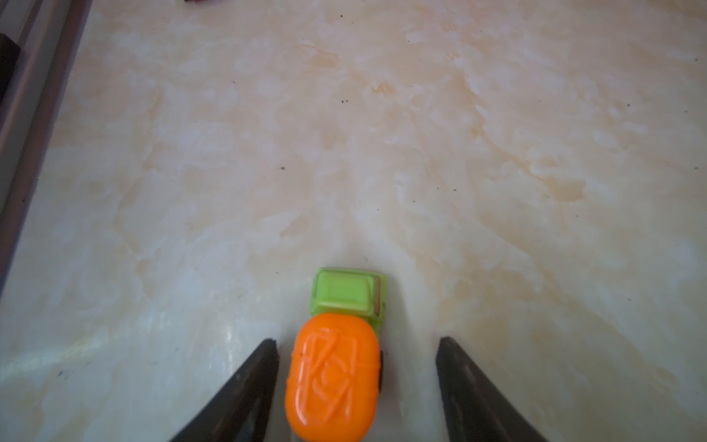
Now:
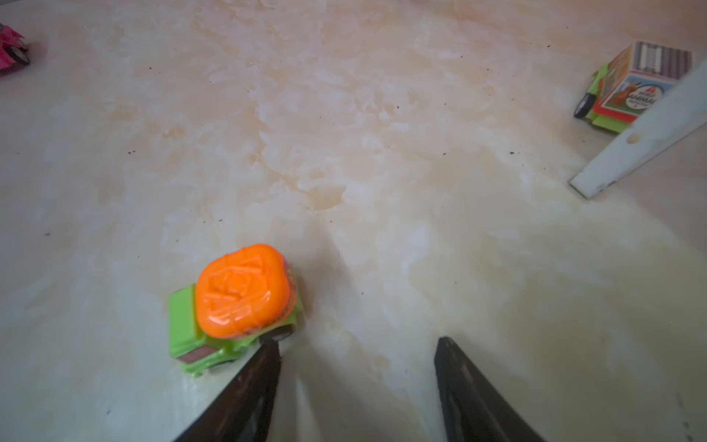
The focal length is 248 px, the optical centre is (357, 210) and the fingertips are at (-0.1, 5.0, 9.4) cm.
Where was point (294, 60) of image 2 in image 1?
[495, 32]
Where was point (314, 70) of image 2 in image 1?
[521, 47]
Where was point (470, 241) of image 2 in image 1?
out of view
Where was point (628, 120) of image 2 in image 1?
out of view
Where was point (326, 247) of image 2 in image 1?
[577, 242]
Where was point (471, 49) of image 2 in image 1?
[706, 52]
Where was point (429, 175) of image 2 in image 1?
[681, 188]
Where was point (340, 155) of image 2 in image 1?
[572, 147]
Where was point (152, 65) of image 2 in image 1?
[343, 13]
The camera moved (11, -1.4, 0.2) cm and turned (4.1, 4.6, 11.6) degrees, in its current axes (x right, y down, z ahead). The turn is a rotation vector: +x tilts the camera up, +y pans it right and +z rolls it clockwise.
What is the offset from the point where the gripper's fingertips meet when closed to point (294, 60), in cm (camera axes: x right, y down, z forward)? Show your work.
Match in image 1: (495, 32)
Lens distortion: small
Without the rotation = (495, 32) rotated by (-4.1, -4.6, -11.6) degrees = (431, 43)
Shift in x = 431 - 294 = 137 px
Pixels from centre = 431 - 357 = 74 px
Depth = (focal length * move right - pixels from centre * move ahead) / shift = (248 * 11 - 74 * 0.2) / 137 = (2728 - 14.8) / 137 = 2713.2 / 137 = 19.8 cm
Right of the camera: about -5.1 cm
Down from the camera: about -11.2 cm
Offset = (right, down, depth) - fingertips = (-5.1, -11.2, 19.8) - (-0.1, 5.0, 9.4) = (-5.0, -16.2, 10.4) cm
Between the fingers? no
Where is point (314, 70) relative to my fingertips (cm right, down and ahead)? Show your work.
Match in image 1: (521, 47)
Lens distortion: small
Without the rotation = (521, 47) rotated by (-4.1, -4.6, -11.6) degrees = (457, 53)
Shift in x = 457 - 314 = 143 px
Pixels from centre = 457 - 357 = 100 px
Depth = (focal length * move right - pixels from centre * move ahead) / shift = (248 * 11 - 100 * 0.2) / 143 = (2728 - 20) / 143 = 2708 / 143 = 18.9 cm
Right of the camera: about -3.3 cm
Down from the camera: about -10.0 cm
Offset = (right, down, depth) - fingertips = (-3.3, -10.0, 18.9) - (-0.1, 5.0, 9.4) = (-3.2, -15.0, 9.5) cm
Between the fingers? no
